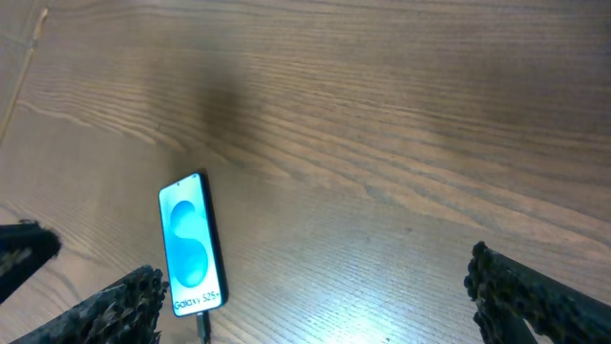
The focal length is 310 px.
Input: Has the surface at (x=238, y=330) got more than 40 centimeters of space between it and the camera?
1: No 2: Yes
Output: 1
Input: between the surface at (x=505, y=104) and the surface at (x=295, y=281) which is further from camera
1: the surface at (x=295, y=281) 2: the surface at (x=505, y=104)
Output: 1
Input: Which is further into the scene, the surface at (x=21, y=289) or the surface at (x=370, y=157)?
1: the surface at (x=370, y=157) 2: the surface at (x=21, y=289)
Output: 2
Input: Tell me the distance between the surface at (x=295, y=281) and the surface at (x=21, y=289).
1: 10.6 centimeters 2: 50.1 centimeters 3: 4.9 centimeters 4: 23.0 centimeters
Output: 2
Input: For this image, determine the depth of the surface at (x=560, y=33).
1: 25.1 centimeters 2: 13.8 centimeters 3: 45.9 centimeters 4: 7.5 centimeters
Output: 1
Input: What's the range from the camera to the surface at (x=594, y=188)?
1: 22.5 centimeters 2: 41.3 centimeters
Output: 1
